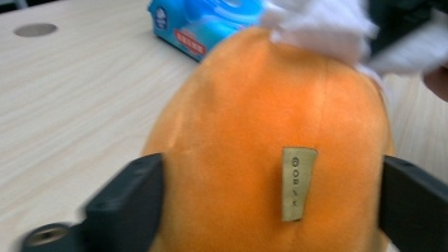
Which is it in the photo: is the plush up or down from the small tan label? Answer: Up
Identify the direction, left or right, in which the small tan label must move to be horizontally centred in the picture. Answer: Left
